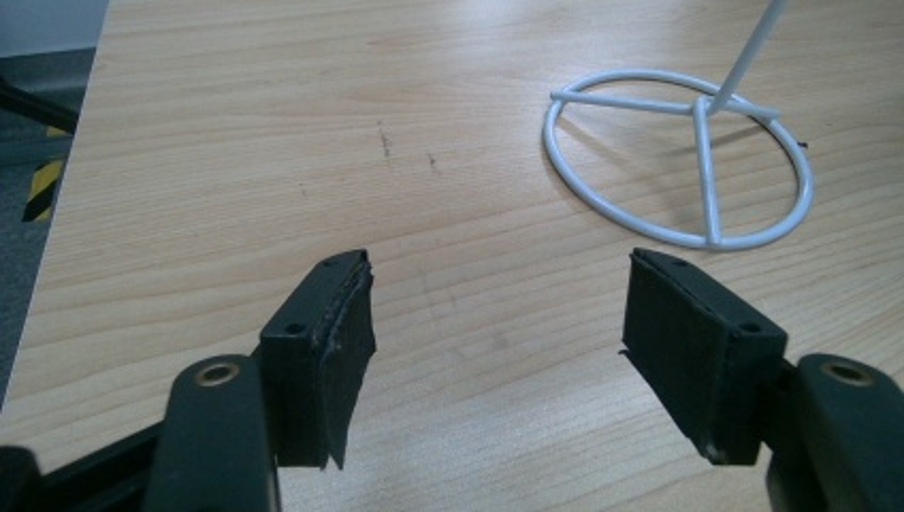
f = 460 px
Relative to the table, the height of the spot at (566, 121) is 0.0 cm.
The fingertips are 6.3 cm off the table.
